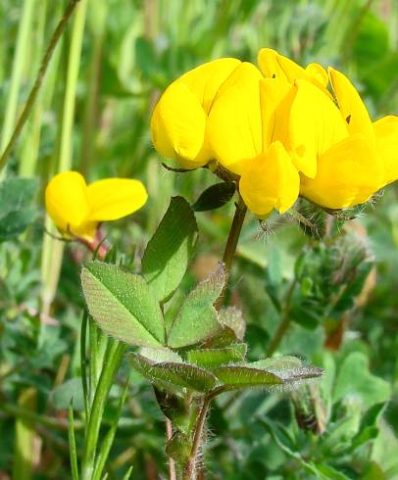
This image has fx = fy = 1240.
- How far is the green leaflet located at (265, 373) from me, looking through this camera? Round it. Tell me briefly.
- Around 13 cm.
- How far is the yellow petal located at (236, 118) from me, looking through this camera? Round it. Tell me briefly.
- Around 14 cm.
- How far is the green stem located at (232, 243) from me, looking through this camera? Round it. Tell me briefly.
- Around 14 cm.
